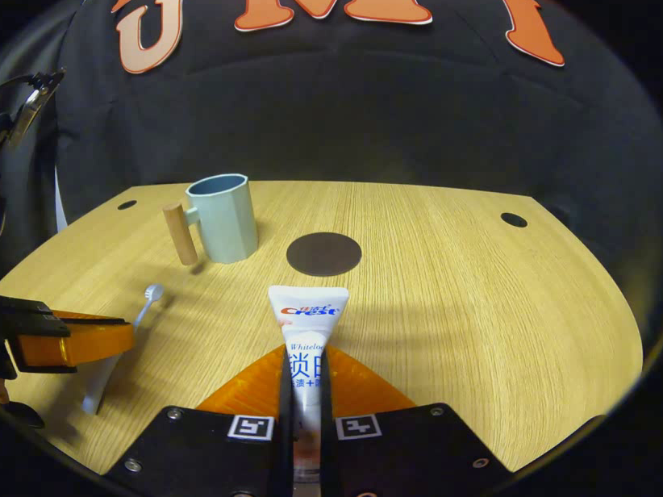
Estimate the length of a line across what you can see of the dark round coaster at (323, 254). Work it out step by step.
Real size ≈ 8.6 cm
Opposite edges: (286, 254), (361, 254)
Size in the image = 361 − 286 = 75 px
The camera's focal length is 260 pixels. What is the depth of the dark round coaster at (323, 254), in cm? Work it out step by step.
Distance = focal length × real size / size in the image = 260 × 8.6 / 75 = 29.8 cm
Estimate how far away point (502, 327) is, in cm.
17.2
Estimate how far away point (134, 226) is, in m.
0.402
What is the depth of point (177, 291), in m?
0.253
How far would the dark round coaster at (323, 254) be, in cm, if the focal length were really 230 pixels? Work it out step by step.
Distance = focal length × real size / size in the image = 230 × 8.6 / 75 = 26.4 cm
